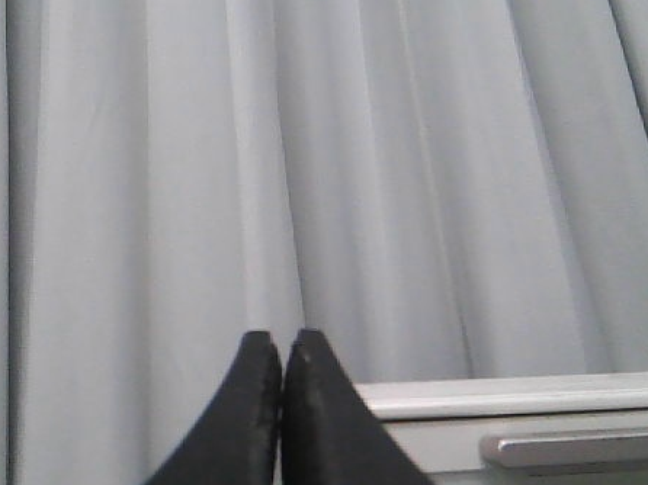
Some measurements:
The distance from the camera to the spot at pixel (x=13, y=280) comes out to 65 centimetres.
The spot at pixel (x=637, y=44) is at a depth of 75 centimetres.
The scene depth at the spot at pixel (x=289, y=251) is 67 centimetres.
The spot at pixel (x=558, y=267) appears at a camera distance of 67 centimetres.
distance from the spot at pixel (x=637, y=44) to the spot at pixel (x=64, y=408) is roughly 66 centimetres
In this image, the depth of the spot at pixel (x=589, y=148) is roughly 74 centimetres.
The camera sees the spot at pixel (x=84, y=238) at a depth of 66 centimetres.
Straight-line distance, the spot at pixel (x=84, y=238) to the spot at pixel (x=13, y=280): 7 centimetres.
